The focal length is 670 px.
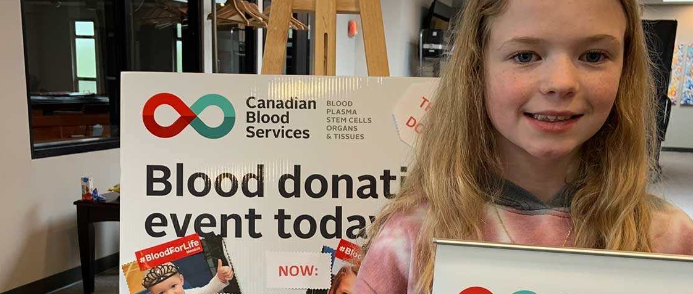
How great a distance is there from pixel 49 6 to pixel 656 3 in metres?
10.8

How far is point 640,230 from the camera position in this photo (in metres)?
0.80

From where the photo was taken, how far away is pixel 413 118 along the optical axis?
135 centimetres

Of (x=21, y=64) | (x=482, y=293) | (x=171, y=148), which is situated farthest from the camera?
(x=21, y=64)

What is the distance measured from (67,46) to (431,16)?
643 centimetres

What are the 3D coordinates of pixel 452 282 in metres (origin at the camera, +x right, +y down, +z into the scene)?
(0.09, 0.12, 0.58)

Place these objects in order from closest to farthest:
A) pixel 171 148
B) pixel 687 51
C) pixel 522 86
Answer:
pixel 522 86
pixel 171 148
pixel 687 51

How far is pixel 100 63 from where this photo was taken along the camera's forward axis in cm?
419

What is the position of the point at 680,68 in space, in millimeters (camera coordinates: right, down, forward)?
(5802, -1362, 11747)

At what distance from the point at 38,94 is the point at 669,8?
11.3 metres

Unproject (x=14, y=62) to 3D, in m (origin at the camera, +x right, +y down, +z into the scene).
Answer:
(-1.71, -0.43, 3.45)

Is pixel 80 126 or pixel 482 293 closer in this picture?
pixel 482 293

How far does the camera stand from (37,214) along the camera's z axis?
11.9ft

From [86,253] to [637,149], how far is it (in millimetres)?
3439

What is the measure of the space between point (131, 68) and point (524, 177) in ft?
13.0

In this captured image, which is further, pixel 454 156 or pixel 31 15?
pixel 31 15

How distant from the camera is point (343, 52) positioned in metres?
8.18

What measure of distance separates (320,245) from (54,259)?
2941 mm

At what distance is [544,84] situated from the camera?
0.72 metres

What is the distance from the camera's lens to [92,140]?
4.15m

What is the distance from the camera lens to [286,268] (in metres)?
1.32

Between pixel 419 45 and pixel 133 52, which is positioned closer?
pixel 133 52

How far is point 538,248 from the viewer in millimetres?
570
